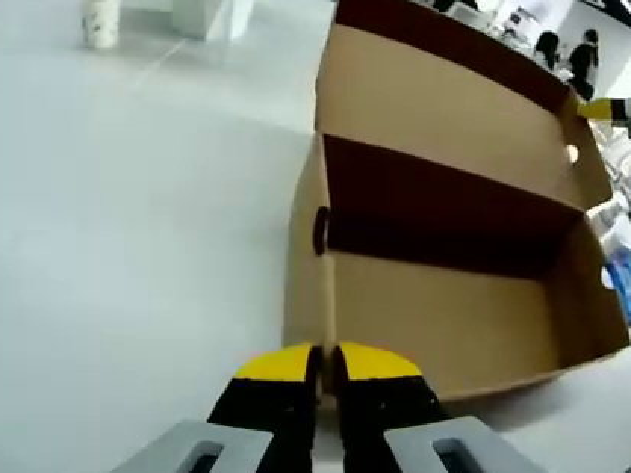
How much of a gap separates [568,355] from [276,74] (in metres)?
0.49

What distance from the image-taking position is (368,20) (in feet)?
0.80

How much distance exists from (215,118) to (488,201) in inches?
10.83

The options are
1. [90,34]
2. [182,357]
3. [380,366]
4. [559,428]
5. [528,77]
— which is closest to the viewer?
[380,366]

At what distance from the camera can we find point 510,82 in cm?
27.1

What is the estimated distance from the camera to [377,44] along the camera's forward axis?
251mm

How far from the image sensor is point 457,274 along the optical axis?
10.10 inches

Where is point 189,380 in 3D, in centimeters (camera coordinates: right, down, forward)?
(-7.6, 8.9, 17.0)

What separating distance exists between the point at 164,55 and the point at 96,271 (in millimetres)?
334

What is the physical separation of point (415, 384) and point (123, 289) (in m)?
0.19

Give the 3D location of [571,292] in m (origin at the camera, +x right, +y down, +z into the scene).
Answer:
(0.256, 0.065, 0.245)

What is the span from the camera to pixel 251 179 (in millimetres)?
276

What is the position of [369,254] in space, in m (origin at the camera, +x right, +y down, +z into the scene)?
(0.042, 0.014, 0.246)

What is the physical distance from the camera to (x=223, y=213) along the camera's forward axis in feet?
0.81

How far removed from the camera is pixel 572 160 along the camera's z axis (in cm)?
26.8

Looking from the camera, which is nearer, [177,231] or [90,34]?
[177,231]

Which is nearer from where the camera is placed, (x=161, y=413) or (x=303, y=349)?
(x=303, y=349)

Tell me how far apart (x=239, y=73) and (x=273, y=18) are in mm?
293

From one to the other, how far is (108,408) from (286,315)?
13.3cm

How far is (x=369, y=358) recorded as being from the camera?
0.325ft

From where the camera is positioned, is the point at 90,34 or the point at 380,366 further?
the point at 90,34

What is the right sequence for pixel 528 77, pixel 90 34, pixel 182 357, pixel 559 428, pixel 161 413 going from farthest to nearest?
pixel 90 34
pixel 528 77
pixel 559 428
pixel 182 357
pixel 161 413

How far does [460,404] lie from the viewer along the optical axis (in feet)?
0.64
